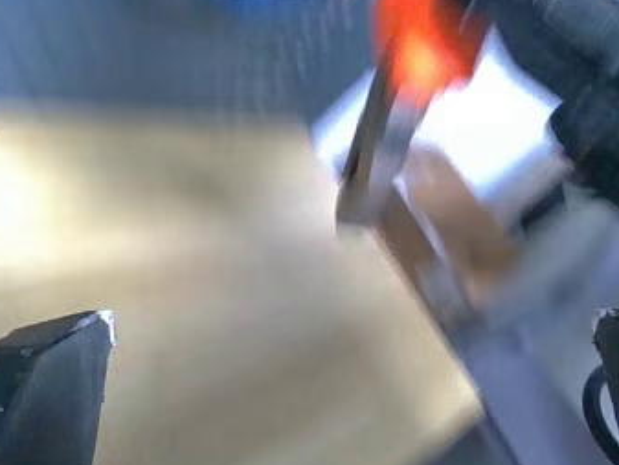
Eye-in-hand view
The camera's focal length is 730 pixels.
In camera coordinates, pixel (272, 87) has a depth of 23.5 inches.
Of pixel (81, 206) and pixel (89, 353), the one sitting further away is pixel (81, 206).
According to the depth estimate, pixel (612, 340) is 4.1 inches from the camera.
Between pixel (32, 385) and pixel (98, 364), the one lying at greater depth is pixel (98, 364).
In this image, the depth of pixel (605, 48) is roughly 6.2 inches.
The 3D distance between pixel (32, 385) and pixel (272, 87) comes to 21.3 inches.
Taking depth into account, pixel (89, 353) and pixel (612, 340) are 2.9 inches apart.
